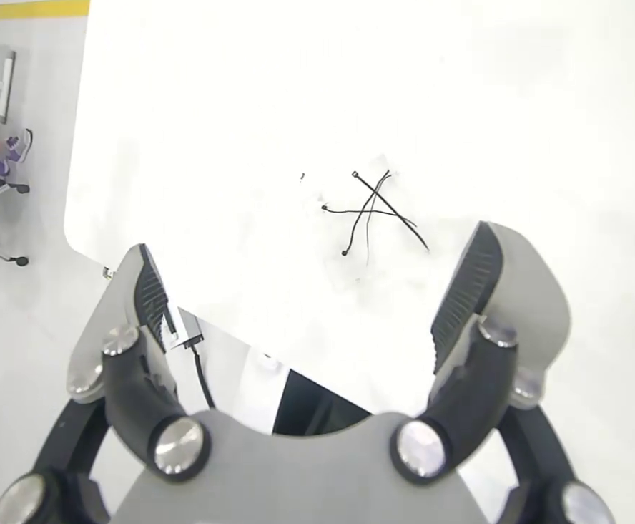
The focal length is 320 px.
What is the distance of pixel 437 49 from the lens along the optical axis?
261 millimetres

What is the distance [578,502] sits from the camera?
69 mm

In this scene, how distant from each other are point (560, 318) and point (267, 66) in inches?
14.49

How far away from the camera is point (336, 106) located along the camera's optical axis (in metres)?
0.31

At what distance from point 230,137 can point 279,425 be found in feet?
2.10

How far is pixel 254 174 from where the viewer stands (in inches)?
14.28

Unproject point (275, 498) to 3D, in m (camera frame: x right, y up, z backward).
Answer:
(-0.007, -0.038, -0.057)

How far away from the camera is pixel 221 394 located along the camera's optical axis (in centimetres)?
135.4

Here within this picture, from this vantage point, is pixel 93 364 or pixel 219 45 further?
pixel 219 45

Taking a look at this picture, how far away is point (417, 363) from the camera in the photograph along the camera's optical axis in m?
0.31

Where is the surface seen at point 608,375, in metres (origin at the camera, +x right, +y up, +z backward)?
(0.208, -0.078, -0.251)

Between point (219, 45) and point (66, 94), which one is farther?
point (66, 94)

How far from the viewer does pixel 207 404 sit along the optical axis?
4.560 feet

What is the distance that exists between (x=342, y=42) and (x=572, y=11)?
0.598 feet

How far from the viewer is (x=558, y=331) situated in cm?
8.5

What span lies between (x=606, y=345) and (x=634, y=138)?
0.15 metres

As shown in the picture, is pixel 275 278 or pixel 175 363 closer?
pixel 275 278
